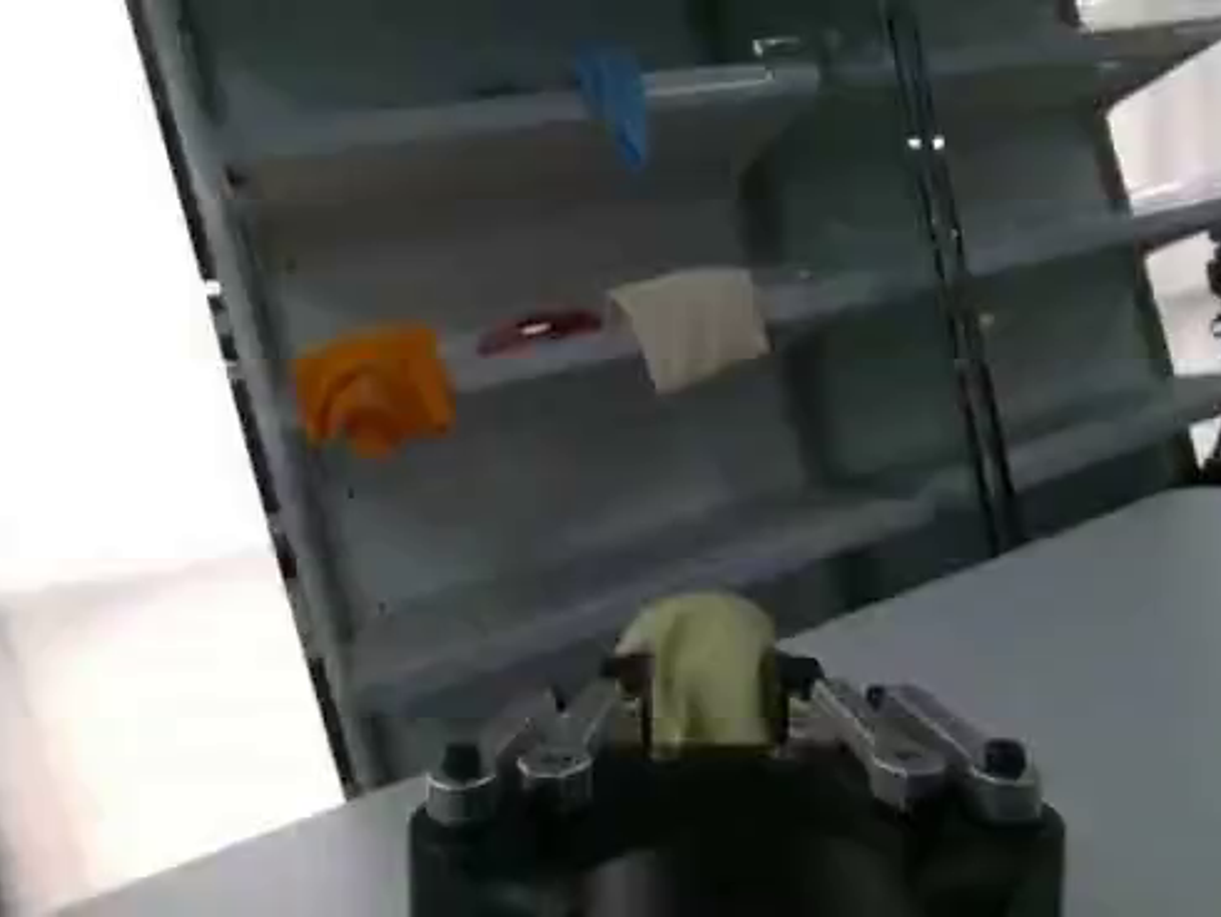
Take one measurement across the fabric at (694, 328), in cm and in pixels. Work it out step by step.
Actual size: about 15.2 cm
Edges: (676, 273), (710, 375)
Size in pixels = sqrt((710 - 676)^2 + (375 - 273)^2) = 108 px
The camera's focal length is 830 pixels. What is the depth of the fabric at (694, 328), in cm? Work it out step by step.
Depth = focal length * actual size / size in pixels = 830 * 15.2 / 108 = 116.8 cm
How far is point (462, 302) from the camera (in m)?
1.457
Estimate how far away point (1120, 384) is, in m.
1.847
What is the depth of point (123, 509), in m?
1.454
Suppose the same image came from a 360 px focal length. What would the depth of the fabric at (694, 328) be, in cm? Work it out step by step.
Depth = focal length * actual size / size in pixels = 360 * 15.2 / 108 = 50.7 cm
